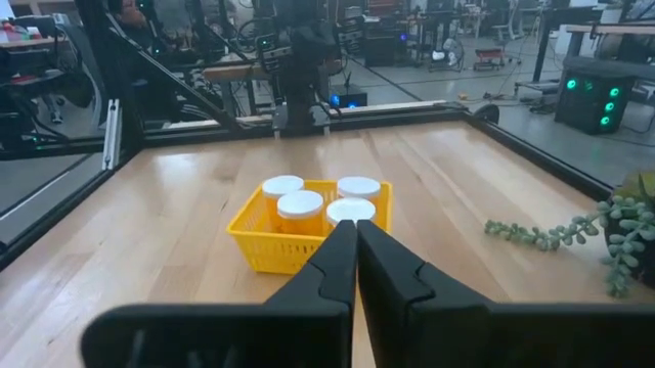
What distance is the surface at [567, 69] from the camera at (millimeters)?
About 3297mm.

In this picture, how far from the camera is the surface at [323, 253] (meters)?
It's 0.078m away.

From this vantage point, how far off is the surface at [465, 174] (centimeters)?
Roughly 51.4cm from the viewpoint.

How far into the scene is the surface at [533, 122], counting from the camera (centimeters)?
About 349.4cm from the camera.

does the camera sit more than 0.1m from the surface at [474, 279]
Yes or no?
yes

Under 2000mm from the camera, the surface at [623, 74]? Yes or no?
no

